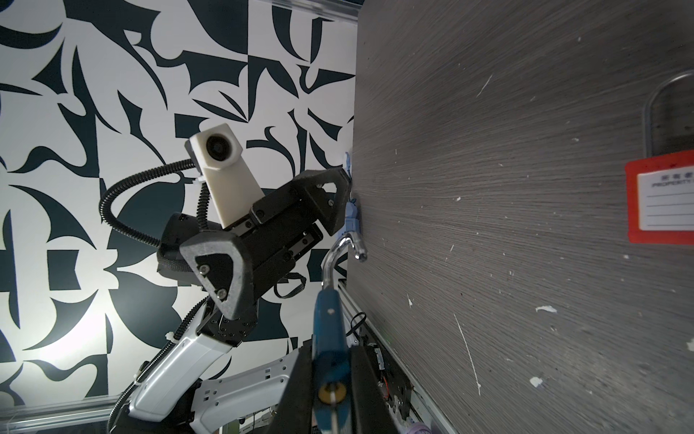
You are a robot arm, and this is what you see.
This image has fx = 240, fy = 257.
Operator: Where along the depth axis is the spot at pixel <307, 120>, counting from the camera?
[A] 111.2 centimetres
[B] 45.3 centimetres
[C] 71.0 centimetres
Robot: [C] 71.0 centimetres
Operator: Can you estimate how far the spot at pixel <352, 120> is from the spot at pixel <362, 70>?
[A] 29.3 centimetres
[B] 7.3 centimetres
[C] 14.6 centimetres
Robot: [C] 14.6 centimetres
Operator: Say the depth of the spot at pixel <246, 135>.
[A] 67.2 centimetres
[B] 97.2 centimetres
[C] 140.5 centimetres
Robot: [A] 67.2 centimetres
Operator: Of the spot at pixel <487, 169> and the spot at pixel <168, 136>, which one is farther from the camera?
[A] the spot at pixel <487, 169>
[B] the spot at pixel <168, 136>
Robot: [B] the spot at pixel <168, 136>
Operator: How much is the distance from the spot at pixel <429, 24> to the spot at pixel <168, 136>?
[A] 62.5 centimetres
[B] 25.0 centimetres
[C] 39.6 centimetres
Robot: [A] 62.5 centimetres
Operator: Estimate depth: the spot at pixel <362, 70>.
[A] 133.6 centimetres
[B] 61.6 centimetres
Robot: [B] 61.6 centimetres
Operator: With the spot at pixel <429, 24> as zero, what's the depth of the spot at pixel <352, 120>?
[A] 194.2 centimetres
[B] 65.9 centimetres
[C] 113.2 centimetres
[D] 38.4 centimetres
Robot: [D] 38.4 centimetres
